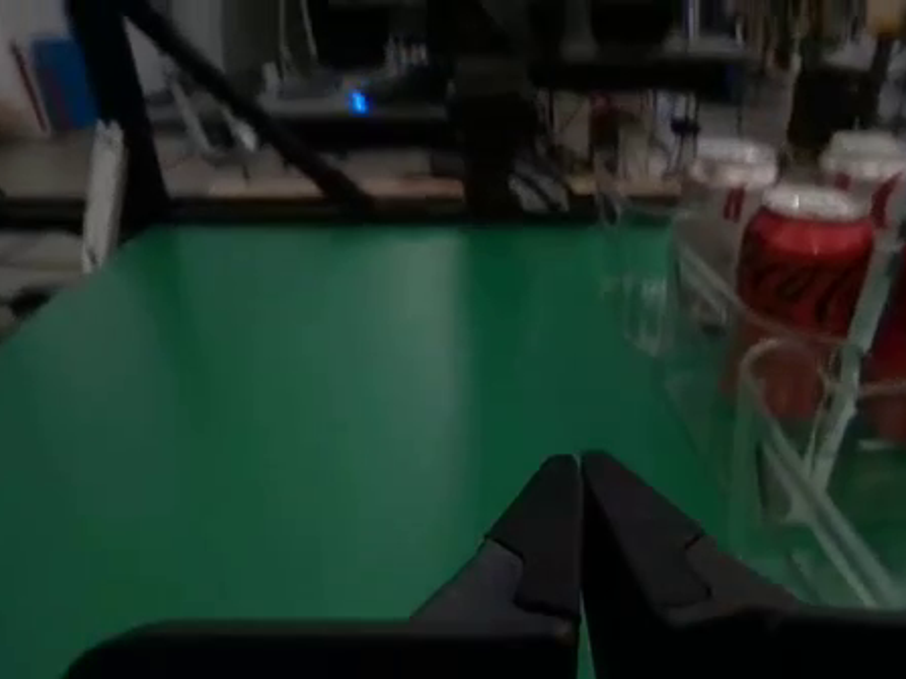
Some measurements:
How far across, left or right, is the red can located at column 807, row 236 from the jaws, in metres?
Estimate: 0.14 metres right.

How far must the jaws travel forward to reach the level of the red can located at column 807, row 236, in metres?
Approx. 0.23 metres.

